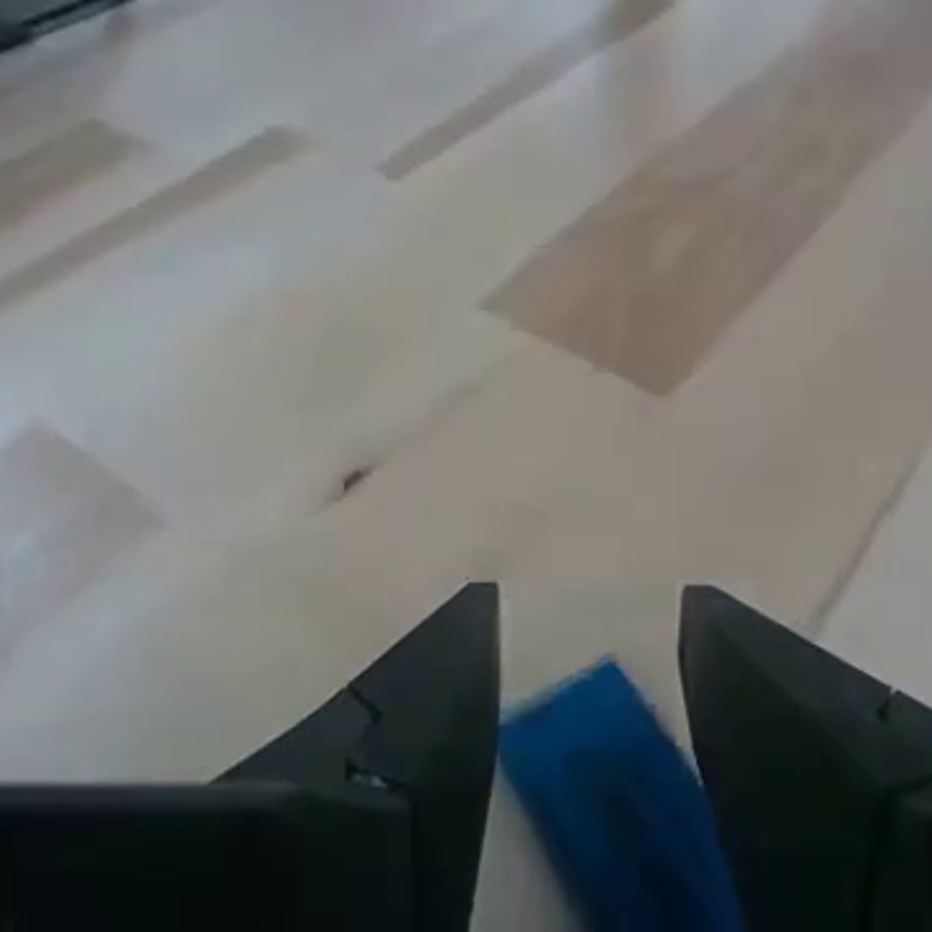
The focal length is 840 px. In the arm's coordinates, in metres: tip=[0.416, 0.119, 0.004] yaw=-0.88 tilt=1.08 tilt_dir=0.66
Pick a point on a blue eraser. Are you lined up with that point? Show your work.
Blue eraser: pixel (601, 775)
Where the gripper would land, going straight down: (581, 672)
Gap right in the image ≈ 0.002 m
Gap up in the image ≈ -0.015 m
Image right, in the arm's axes = (cos(yaw), sin(yaw)) = (cos(-0.88), sin(-0.88)) = (0.637, -0.771)
Image up, in the arm's axes = (-sin(yaw), cos(yaw)) = (0.771, 0.637)
Move = gap right × image right + gap up × image up = 0.002 × (0.637, -0.771) + (-0.015) × (0.771, 0.637) = (-0.010, -0.011) m
New position = tip + move = (0.416, 0.119) + (-0.010, -0.011) = (0.406, 0.108) m
Distance to move = √((-0.010)² + (-0.011)²) = 0.015 m
Lined up (within 0.02 m)? 0.015 < 0.02, so yes
